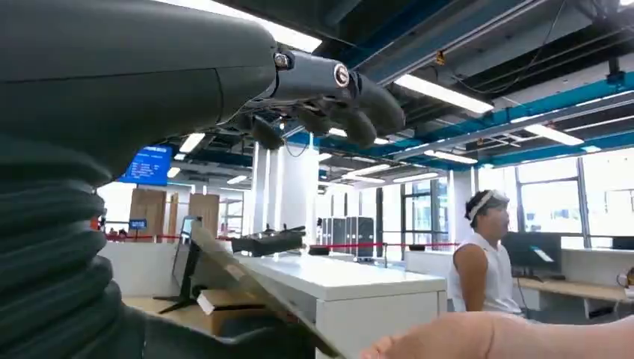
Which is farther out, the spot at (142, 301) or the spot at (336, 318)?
The spot at (142, 301), it's more distant.

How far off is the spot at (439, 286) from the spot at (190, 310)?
Roughly 94.7 centimeters in a straight line.

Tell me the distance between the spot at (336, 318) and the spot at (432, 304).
Straight line: 14.8 centimeters.

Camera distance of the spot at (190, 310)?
That's 110.2 centimeters.

